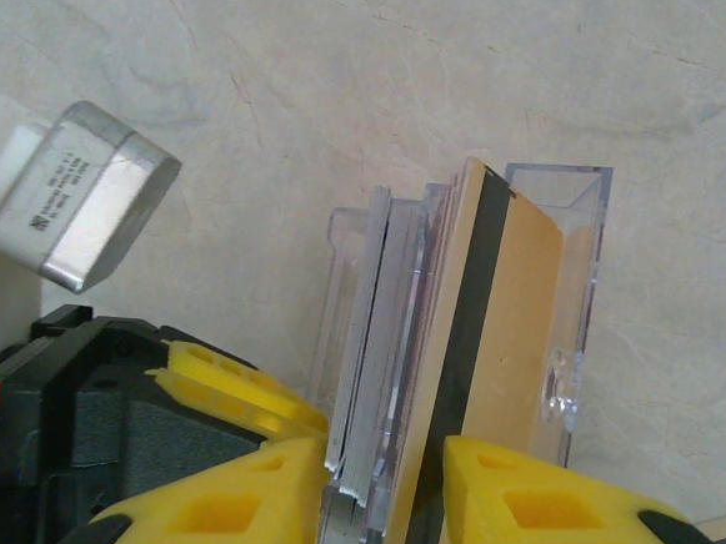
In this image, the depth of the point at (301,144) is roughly 0.250 metres.
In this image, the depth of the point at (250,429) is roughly 0.134 metres.
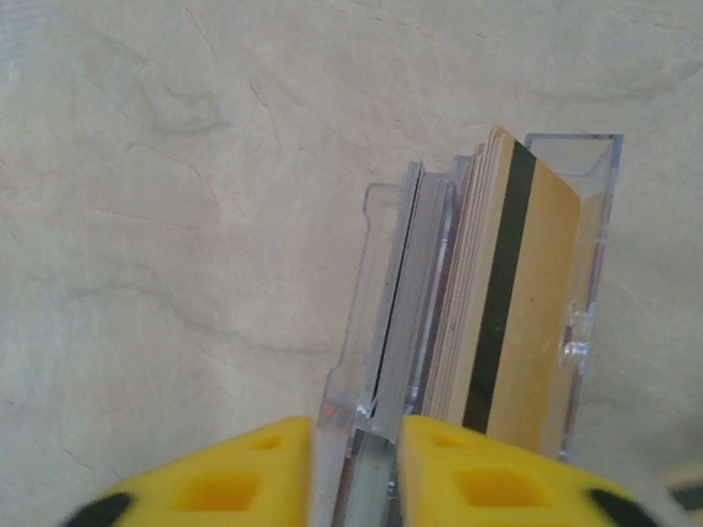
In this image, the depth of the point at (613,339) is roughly 0.199 metres.
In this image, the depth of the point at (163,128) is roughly 0.324 metres.
